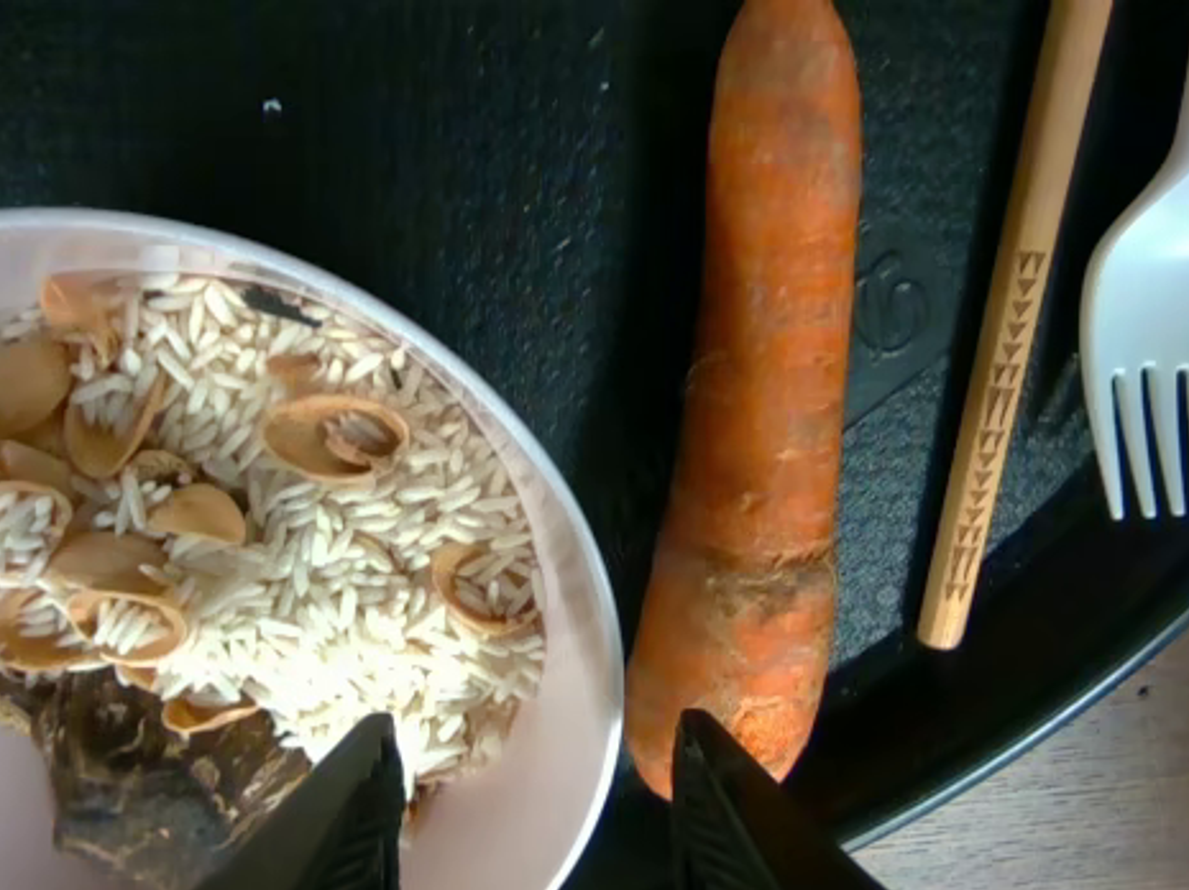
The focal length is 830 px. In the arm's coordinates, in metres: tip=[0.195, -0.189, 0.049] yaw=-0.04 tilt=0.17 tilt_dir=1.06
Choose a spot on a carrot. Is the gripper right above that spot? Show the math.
Carrot: at (760, 436)
Going straight down, the gripper lands at: (524, 637)
Gap right in the picture: about 0.034 m
Gap up in the picture: about 0.029 m
Picture right, in the arm's axes = (cos(yaw), sin(yaw)) = (cos(-0.04), sin(-0.04)) = (0.999, -0.040)
Picture up, in the arm's axes = (-sin(yaw), cos(yaw)) = (0.040, 0.999)
Move = gap right * picture right + gap up * picture up = 0.034 * (0.999, -0.040) + 0.029 * (0.040, 0.999) = (0.035, 0.028) m
Target = tip + move = (0.195, -0.189) + (0.035, 0.028) = (0.230, -0.161) m
Length of the move = sqrt(0.035^2 + 0.028^2) = 0.045 m
Lined up (within 0.02 m)? 0.045 >= 0.02, so no
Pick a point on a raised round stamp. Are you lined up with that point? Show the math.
Raised round stamp: at (906, 305)
Going straight down, the gripper lands at: (524, 637)
Gap right in the picture: about 0.065 m
Gap up in the picture: about 0.045 m
Picture right, in the arm's axes = (cos(yaw), sin(yaw)) = (cos(-0.04), sin(-0.04)) = (0.999, -0.040)
Picture up, in the arm's axes = (-sin(yaw), cos(yaw)) = (0.040, 0.999)
Move = gap right * picture right + gap up * picture up = 0.065 * (0.999, -0.040) + 0.045 * (0.040, 0.999) = (0.067, 0.042) m
Target = tip + move = (0.195, -0.189) + (0.067, 0.042) = (0.262, -0.147) m
Length of the move = sqrt(0.067^2 + 0.042^2) = 0.079 m
Lined up (within 0.02 m)? 0.079 >= 0.02, so no
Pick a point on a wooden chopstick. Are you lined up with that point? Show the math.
Wooden chopstick: at (1003, 336)
Going straight down, the gripper lands at: (524, 637)
Gap right in the picture: about 0.079 m
Gap up in the picture: about 0.040 m
Picture right, in the arm's axes = (cos(yaw), sin(yaw)) = (cos(-0.04), sin(-0.04)) = (0.999, -0.040)
Picture up, in the arm's axes = (-sin(yaw), cos(yaw)) = (0.040, 0.999)
Move = gap right * picture right + gap up * picture up = 0.079 * (0.999, -0.040) + 0.040 * (0.040, 0.999) = (0.081, 0.037) m
Target = tip + move = (0.195, -0.189) + (0.081, 0.037) = (0.276, -0.152) m
Length of the move = sqrt(0.081^2 + 0.037^2) = 0.089 m
Lined up (within 0.02 m)? 0.089 >= 0.02, so no
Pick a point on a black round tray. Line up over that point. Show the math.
Black round tray: at (494, 129)
Going straight down, the gripper lands at: (524, 637)
Gap right in the picture: about -0.003 m
Gap up in the picture: about 0.071 m
Picture right, in the arm's axes = (cos(yaw), sin(yaw)) = (cos(-0.04), sin(-0.04)) = (0.999, -0.040)
Picture up, in the arm's axes = (-sin(yaw), cos(yaw)) = (0.040, 0.999)
Move = gap right * picture right + gap up * picture up = -0.003 * (0.999, -0.040) + 0.071 * (0.040, 0.999) = (0.000, 0.071) m
Target = tip + move = (0.195, -0.189) + (0.000, 0.071) = (0.195, -0.118) m
Length of the move = sqrt(0.000^2 + 0.071^2) = 0.071 m
Lined up to begin with (within 0.02 m)? 0.071 >= 0.02, so no
